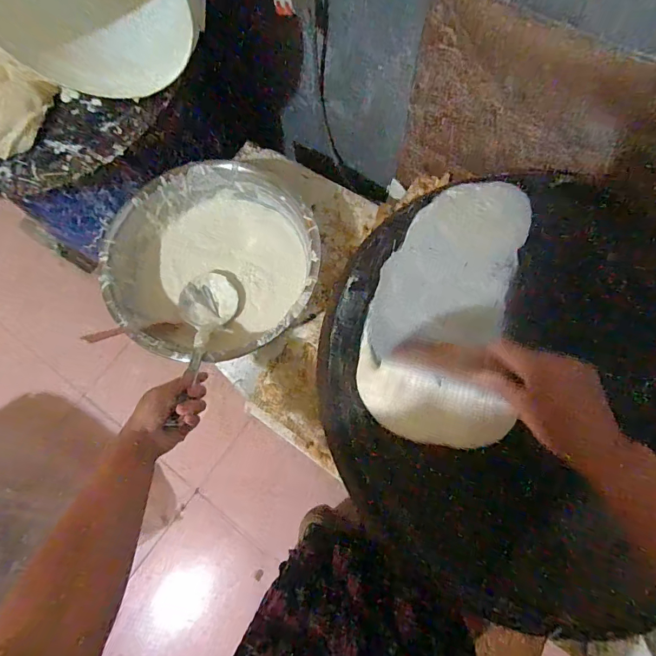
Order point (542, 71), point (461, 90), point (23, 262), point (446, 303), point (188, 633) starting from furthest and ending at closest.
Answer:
point (23, 262) > point (188, 633) > point (461, 90) > point (542, 71) > point (446, 303)

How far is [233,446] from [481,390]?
3.395ft

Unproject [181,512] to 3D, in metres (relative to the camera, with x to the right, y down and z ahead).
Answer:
(-0.435, 0.551, 1.254)

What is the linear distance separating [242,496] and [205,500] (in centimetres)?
11.0

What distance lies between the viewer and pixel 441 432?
0.464 metres

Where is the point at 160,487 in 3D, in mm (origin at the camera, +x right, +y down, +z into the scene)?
(-498, 476, 1253)

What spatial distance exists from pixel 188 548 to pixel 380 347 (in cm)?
109.9

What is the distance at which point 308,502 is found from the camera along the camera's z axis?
4.361ft

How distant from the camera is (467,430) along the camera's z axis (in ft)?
1.512

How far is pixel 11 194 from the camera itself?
2.283ft

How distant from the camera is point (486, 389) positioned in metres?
0.452

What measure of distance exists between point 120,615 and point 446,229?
4.333ft

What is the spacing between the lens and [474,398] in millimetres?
455

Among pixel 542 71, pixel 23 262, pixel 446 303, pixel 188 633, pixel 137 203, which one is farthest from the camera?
pixel 23 262

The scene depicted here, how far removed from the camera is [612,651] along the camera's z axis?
639 millimetres

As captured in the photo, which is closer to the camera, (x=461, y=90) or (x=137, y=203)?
(x=461, y=90)

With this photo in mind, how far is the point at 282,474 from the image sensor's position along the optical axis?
133.8 centimetres

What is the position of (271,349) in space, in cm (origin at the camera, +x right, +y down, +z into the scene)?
(-10.8, 4.2, 80.3)

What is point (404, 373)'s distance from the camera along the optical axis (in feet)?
1.531

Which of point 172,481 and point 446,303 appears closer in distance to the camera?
point 446,303

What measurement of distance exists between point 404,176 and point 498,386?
2.070 ft

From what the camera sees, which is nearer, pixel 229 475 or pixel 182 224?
pixel 182 224

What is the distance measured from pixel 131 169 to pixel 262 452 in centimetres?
91.8
